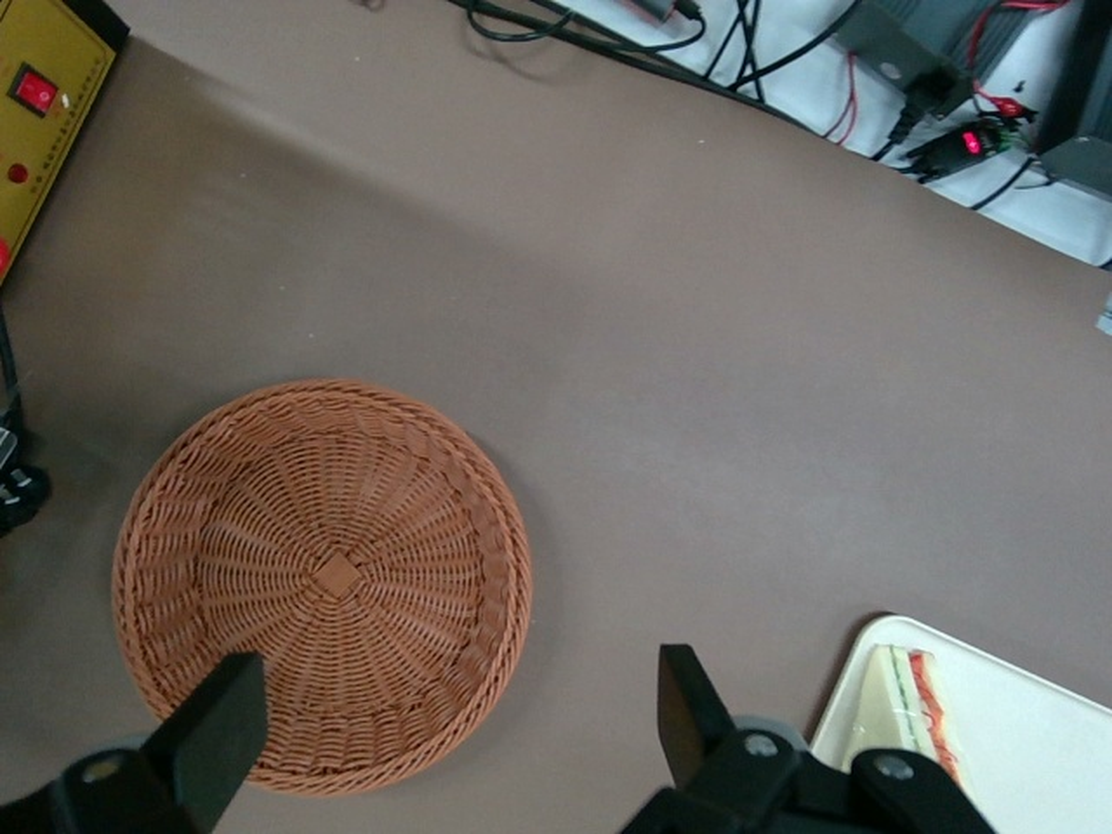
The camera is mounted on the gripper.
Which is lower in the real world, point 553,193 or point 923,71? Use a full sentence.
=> Of point 553,193 and point 923,71, point 553,193 is lower.
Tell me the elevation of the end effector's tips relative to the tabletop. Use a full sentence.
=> The fingertips are 37.3 cm off the tabletop.
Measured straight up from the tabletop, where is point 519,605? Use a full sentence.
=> Point 519,605 is 5.1 cm above the tabletop.
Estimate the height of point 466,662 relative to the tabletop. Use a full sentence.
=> Measured up from the tabletop, point 466,662 is at 2.8 cm.
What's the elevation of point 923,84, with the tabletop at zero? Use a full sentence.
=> Measured up from the tabletop, point 923,84 is at 3.3 cm.
